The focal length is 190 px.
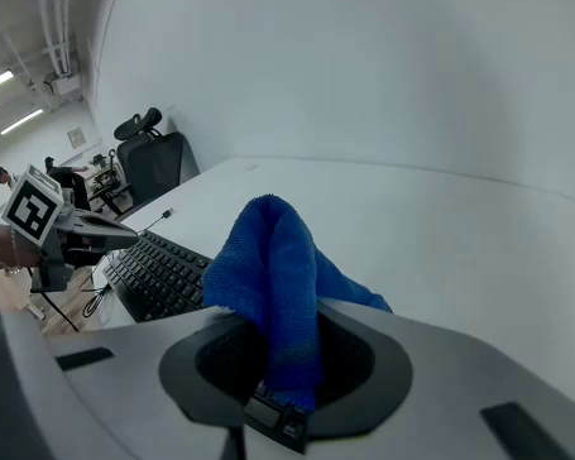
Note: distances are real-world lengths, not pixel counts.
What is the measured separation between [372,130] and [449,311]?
0.387 meters

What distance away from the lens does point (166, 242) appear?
0.326 meters

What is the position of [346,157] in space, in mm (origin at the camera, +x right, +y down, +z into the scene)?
(157, -188, 463)

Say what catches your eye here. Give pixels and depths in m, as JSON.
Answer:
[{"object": "blue cloth", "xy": [268, 262], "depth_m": 0.101}, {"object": "black keyboard", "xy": [158, 276], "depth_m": 0.260}]

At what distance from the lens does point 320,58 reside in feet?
1.114

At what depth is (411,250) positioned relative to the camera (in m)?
0.227

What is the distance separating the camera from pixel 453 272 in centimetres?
18.6

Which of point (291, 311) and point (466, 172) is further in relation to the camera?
point (466, 172)

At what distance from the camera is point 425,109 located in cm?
28.6

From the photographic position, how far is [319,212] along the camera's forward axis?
33.2 cm

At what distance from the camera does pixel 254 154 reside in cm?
67.0

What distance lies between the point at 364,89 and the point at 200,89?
2.175 feet

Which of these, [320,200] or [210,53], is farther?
[210,53]

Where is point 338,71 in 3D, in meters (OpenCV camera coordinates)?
(0.117, -0.360, 0.339)

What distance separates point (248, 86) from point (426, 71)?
0.501 metres

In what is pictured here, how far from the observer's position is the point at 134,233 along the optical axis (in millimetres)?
264

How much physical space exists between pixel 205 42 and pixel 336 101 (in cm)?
56.0

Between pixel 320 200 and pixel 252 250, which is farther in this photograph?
pixel 320 200
